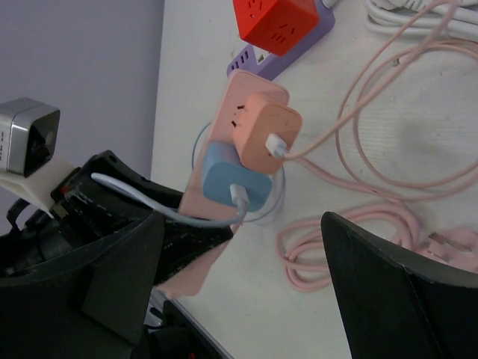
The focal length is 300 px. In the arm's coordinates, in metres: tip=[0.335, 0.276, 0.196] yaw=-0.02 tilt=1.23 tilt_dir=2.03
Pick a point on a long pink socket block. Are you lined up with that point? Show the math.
Long pink socket block: pixel (187, 283)
Where the gripper would land if it went straight down: (394, 217)
Error right in the picture ≈ -0.115 m
Error up in the picture ≈ -0.056 m
Picture right, in the arm's axes = (cos(yaw), sin(yaw)) = (cos(-0.02), sin(-0.02)) = (1.000, -0.020)
Picture up, in the arm's axes = (-sin(yaw), cos(yaw)) = (0.020, 1.000)
Move = error right · picture right + error up · picture up = -0.115 · (1.000, -0.020) + (-0.056) · (0.020, 1.000) = (-0.116, -0.054) m
New position = tip + move = (0.335, 0.276) + (-0.116, -0.054) = (0.219, 0.222) m
Distance to move = √((-0.116)² + (-0.054)²) = 0.128 m
Lined up (within 0.02 m)? 0.128 ≥ 0.02, so no
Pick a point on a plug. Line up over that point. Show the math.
Plug: pixel (264, 117)
Where the gripper would land if it went straight down: (394, 217)
Error right in the picture ≈ -0.002 m
Error up in the picture ≈ 0.057 m
Picture right, in the arm's axes = (cos(yaw), sin(yaw)) = (cos(-0.02), sin(-0.02)) = (1.000, -0.020)
Picture up, in the arm's axes = (-sin(yaw), cos(yaw)) = (0.020, 1.000)
Move = error right · picture right + error up · picture up = -0.002 · (1.000, -0.020) + 0.057 · (0.020, 1.000) = (-0.001, 0.057) m
New position = tip + move = (0.335, 0.276) + (-0.001, 0.057) = (0.334, 0.333) m
Distance to move = √((-0.001)² + 0.057²) = 0.057 m
Already lined up (within 0.02 m)? 0.057 ≥ 0.02, so no
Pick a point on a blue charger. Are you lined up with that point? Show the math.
Blue charger: pixel (222, 170)
Where the gripper would land if it went straight down: (394, 217)
Error right in the picture ≈ -0.026 m
Error up in the picture ≈ 0.028 m
Picture right, in the arm's axes = (cos(yaw), sin(yaw)) = (cos(-0.02), sin(-0.02)) = (1.000, -0.020)
Picture up, in the arm's axes = (-sin(yaw), cos(yaw)) = (0.020, 1.000)
Move = error right · picture right + error up · picture up = -0.026 · (1.000, -0.020) + 0.028 · (0.020, 1.000) = (-0.025, 0.029) m
New position = tip + move = (0.335, 0.276) + (-0.025, 0.029) = (0.310, 0.305) m
Distance to move = √((-0.025)² + 0.029²) = 0.038 m
Lined up (within 0.02 m)? 0.038 ≥ 0.02, so no
